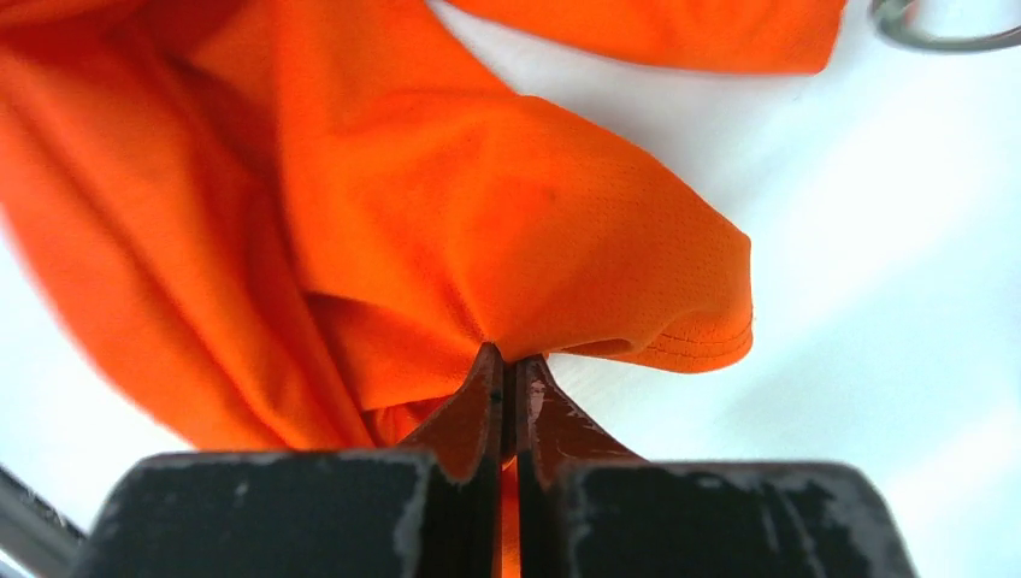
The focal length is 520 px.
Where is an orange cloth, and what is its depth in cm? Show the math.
Pixel: (306, 213)
Edge pixels: (12, 224), (730, 224)
Apparent size = 730 - 12 = 718 px
Real size ≈ 19.6 cm
Depth = focal length · real size / apparent size = 520 · 19.6 / 718 = 14.2 cm
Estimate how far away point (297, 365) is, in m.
0.153
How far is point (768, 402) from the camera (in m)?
0.192
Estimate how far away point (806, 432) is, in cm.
19.6
